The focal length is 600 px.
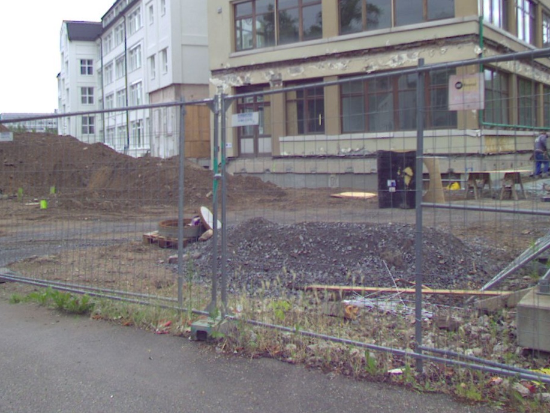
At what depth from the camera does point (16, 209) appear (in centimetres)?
1671

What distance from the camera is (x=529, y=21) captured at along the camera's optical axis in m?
31.7

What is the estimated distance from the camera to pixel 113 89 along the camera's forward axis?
72.1 m

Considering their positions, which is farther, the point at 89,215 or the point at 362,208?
the point at 362,208

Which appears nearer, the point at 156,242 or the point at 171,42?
the point at 156,242

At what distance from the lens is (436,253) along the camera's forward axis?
731 cm

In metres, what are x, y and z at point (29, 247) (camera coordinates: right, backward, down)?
(-4.27, -10.16, 0.70)

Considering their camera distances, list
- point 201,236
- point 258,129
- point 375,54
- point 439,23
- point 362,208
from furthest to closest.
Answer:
point 258,129 → point 375,54 → point 439,23 → point 362,208 → point 201,236

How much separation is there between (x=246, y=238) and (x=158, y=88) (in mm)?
37589

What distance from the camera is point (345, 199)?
1833 centimetres

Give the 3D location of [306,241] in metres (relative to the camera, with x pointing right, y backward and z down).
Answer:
(0.39, -7.86, 0.43)

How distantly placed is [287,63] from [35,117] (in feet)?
73.6

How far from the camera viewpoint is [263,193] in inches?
793

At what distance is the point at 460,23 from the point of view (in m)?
23.2

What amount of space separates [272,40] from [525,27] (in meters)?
13.2

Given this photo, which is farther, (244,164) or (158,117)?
(158,117)

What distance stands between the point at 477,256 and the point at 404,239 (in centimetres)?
111

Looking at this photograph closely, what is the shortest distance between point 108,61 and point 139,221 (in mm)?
64002

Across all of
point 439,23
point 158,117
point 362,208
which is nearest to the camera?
point 362,208

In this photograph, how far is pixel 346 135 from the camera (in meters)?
26.3

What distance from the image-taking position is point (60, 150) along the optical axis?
72.1 ft

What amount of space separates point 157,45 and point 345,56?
21.7 meters

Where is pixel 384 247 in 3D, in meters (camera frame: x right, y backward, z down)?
(1.30, -7.47, 0.47)
